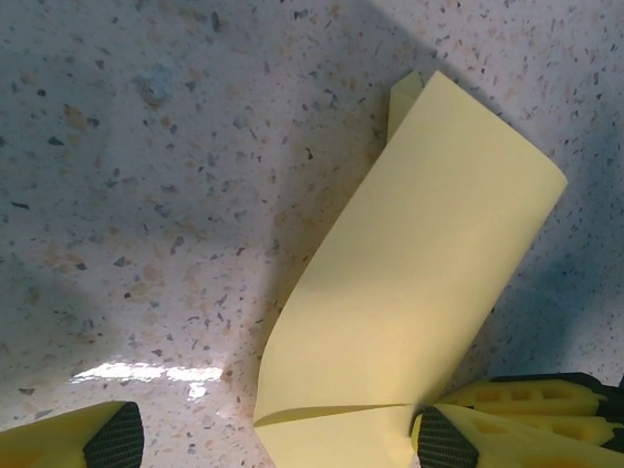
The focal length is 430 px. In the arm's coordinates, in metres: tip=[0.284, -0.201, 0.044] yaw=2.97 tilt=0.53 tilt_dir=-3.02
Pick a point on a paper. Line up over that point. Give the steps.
Paper: at (393, 298)
Spot straight below the gripper: (220, 351)
Offset right in the picture ≈ 0.061 m
Offset up in the picture ≈ 0.005 m
Picture right, in the arm's axes = (cos(yaw), sin(yaw)) = (cos(2.97), sin(2.97)) = (-0.985, 0.171)
Picture up, in the arm's axes = (-sin(yaw), cos(yaw)) = (-0.171, -0.985)
Move = offset right × picture right + offset up × picture up = 0.061 × (-0.985, 0.171) + 0.005 × (-0.171, -0.985) = (-0.061, 0.006) m
New position = tip + move = (0.284, -0.201) + (-0.061, 0.006) = (0.223, -0.195) m
Distance to move = √((-0.061)² + 0.006²) = 0.061 m
Lined up already (within 0.02 m)? 0.061 ≥ 0.02, so no
